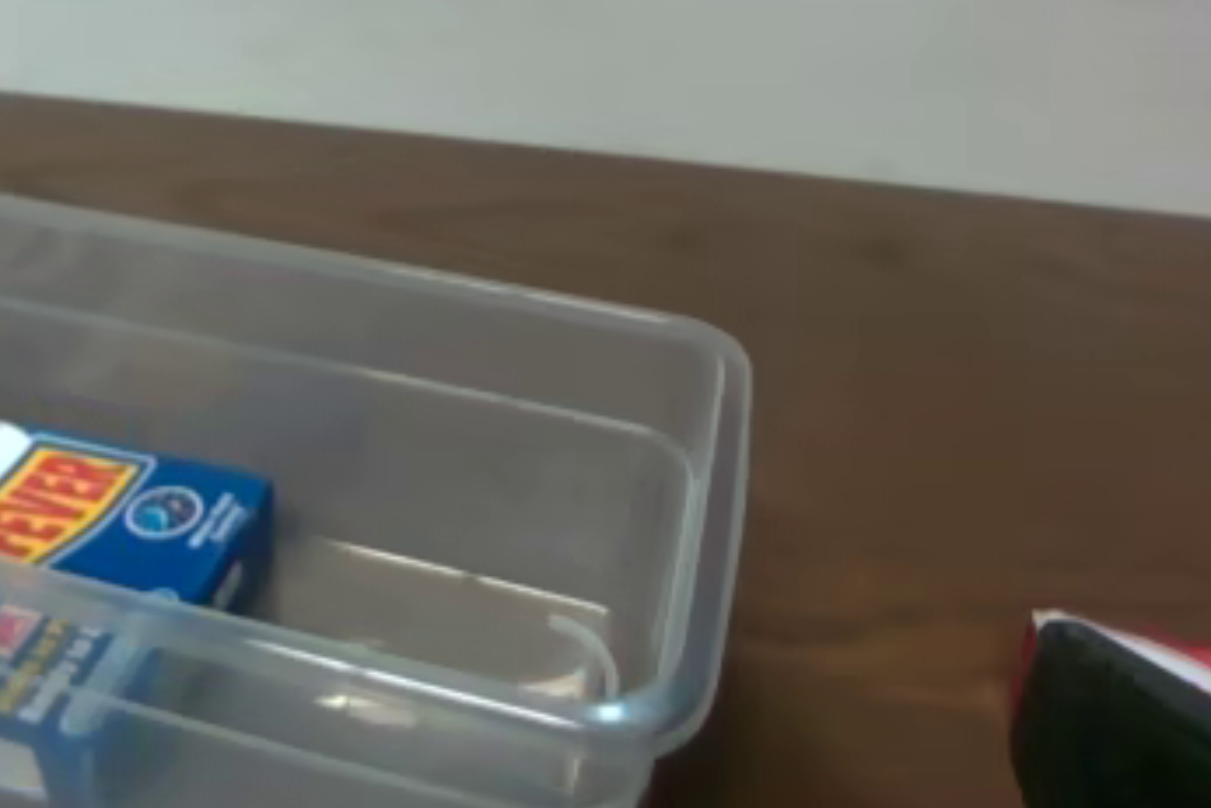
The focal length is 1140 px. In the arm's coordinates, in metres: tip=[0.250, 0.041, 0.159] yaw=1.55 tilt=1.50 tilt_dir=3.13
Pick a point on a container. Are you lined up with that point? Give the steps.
Container: pixel (404, 746)
Going straight down, the gripper lands: below the picture
Error right in the picture ≈ -0.009 m
Error up in the picture ≈ 0.069 m
Picture right, in the arm's axes = (cos(yaw), sin(yaw)) = (cos(1.55), sin(1.55)) = (0.021, 1.000)
Picture up, in the arm's axes = (-sin(yaw), cos(yaw)) = (-1.000, 0.021)
Move = error right × picture right + error up × picture up = -0.009 × (0.021, 1.000) + 0.069 × (-1.000, 0.021) = (-0.069, -0.008) m
New position = tip + move = (0.250, 0.041) + (-0.069, -0.008) = (0.181, 0.033) m
Length of the move = √((-0.069)² + (-0.008)²) = 0.069 m
Lined up (within 0.02 m)? 0.069 ≥ 0.02, so no
